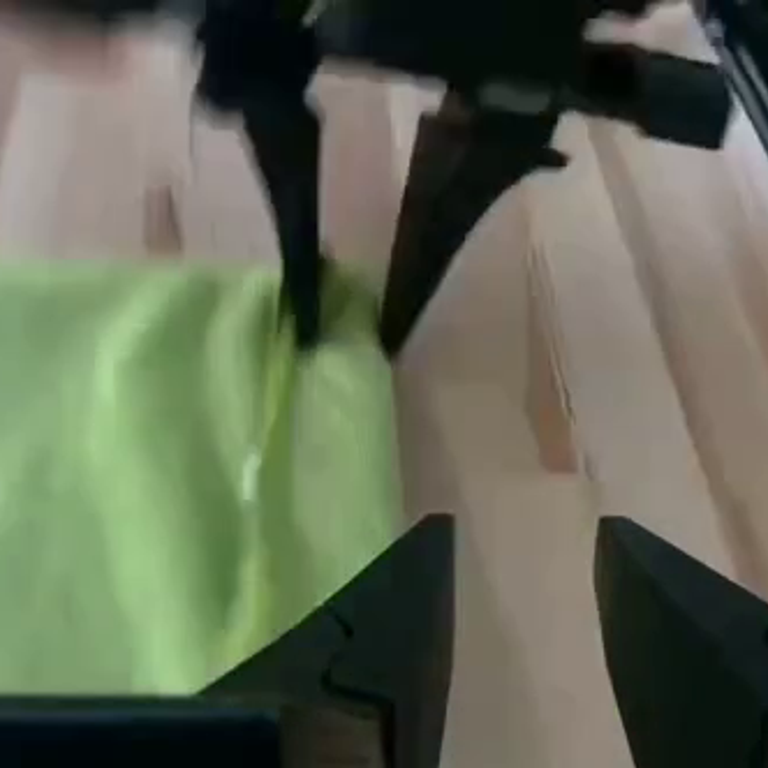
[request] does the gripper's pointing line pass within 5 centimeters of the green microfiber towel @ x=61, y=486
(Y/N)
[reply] N.
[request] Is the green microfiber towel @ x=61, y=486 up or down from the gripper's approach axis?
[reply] Down.
